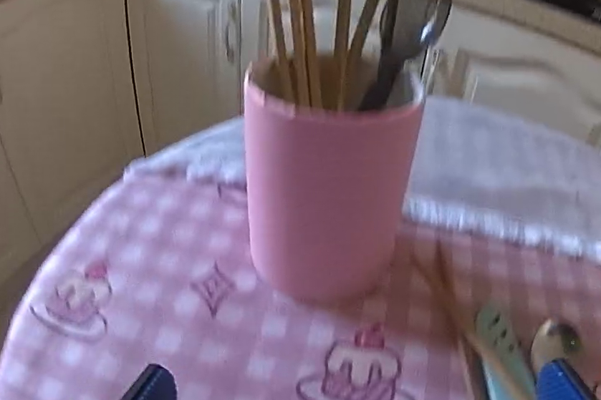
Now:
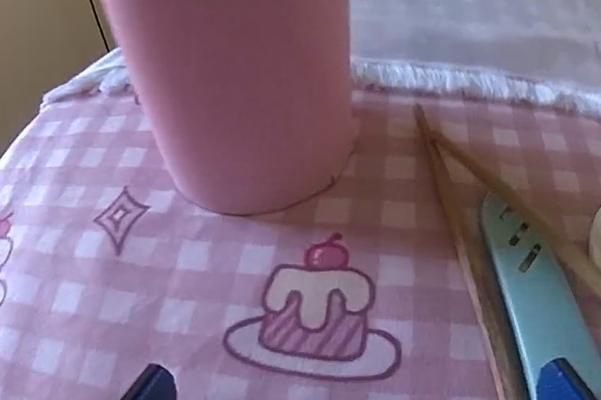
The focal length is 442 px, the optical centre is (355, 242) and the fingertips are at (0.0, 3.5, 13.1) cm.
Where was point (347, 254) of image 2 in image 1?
[383, 340]
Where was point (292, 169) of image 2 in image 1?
[353, 278]
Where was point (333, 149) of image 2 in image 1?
[378, 267]
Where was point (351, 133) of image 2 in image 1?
[390, 256]
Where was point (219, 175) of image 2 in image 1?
[299, 274]
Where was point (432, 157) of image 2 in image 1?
[444, 278]
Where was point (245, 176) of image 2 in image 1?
[318, 278]
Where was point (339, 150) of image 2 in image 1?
[381, 267]
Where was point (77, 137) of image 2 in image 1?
[167, 212]
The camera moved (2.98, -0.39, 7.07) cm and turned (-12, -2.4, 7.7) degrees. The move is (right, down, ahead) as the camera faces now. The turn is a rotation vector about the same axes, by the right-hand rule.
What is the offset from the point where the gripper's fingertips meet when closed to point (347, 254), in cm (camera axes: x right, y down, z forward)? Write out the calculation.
Same point in image 1: (383, 340)
Lens distortion: small
Without the rotation = (383, 340) rotated by (12, 2.4, -7.7) degrees = (407, 241)
Parallax in x = 407 − 347 = 60 px
Pixels from centre = 407 − 355 = 52 px
Depth = (focal length × move right − pixels from centre × move ahead) ÷ parallax = (442 × 2.98 − 52 × 7.07) ÷ 60 = (1317.16 − 367.64) ÷ 60 = 949.52 ÷ 60 = 15.8 cm
Right of the camera = (x − centre x) × depth ÷ focal length = (347 − 355) × 15.8 ÷ 442 = -0.3 cm
Down from the camera = (y − centre y) × depth ÷ focal length = (254 − 242) × 15.8 ÷ 442 = 0.4 cm
Offset = (right, down, depth) − fingertips = (-0.3, 0.4, 15.8) − (0.0, 3.5, 13.1) = (-0.3, -3.1, 2.7) cm
Would the fingertips close on that exact spot? no
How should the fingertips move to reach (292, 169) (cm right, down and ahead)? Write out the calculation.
Same point in image 1: (353, 278)
Lens distortion: small
Without the rotation = (353, 278) rotated by (12, 2.4, -7.7) degrees = (370, 184)
Parallax in x = 370 − 292 = 78 px
Pixels from centre = 370 − 355 = 15 px
Depth = (focal length × move right − pixels from centre × move ahead) ÷ parallax = (442 × 2.98 − 15 × 7.07) ÷ 78 = (1317.16 − 106.05) ÷ 78 = 1211.11 ÷ 78 = 15.5 cm
Right of the camera = (x − centre x) × depth ÷ focal length = (292 − 355) × 15.5 ÷ 442 = -2.2 cm
Down from the camera = (y − centre y) × depth ÷ focal length = (169 − 242) × 15.5 ÷ 442 = -2.6 cm
Offset = (right, down, depth) − fingertips = (-2.2, -2.6, 15.5) − (0.0, 3.5, 13.1) = (-2.2, -6.1, 2.4) cm
Would the fingertips close on that exact spot? no
